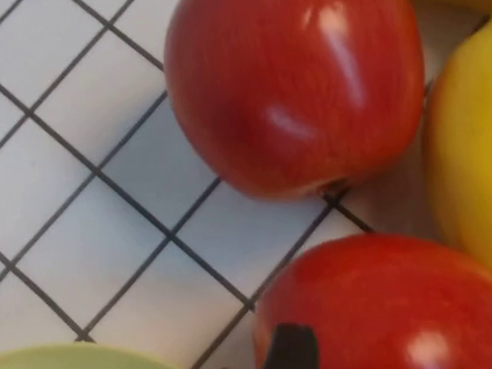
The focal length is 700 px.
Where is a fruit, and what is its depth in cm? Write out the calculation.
Location: (296, 62)
Opposite edges: (170, 100), (416, 30)
Apparent size = √((416 − 170)² + (100 − 30)²) = 256 px
True size ≈ 7.7 cm
Distance = focal length × true size ÷ apparent size = 700 × 7.7 ÷ 256 = 21.1 cm
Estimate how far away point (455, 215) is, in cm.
21.8
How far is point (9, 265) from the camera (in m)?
0.273
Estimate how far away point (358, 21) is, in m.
0.198
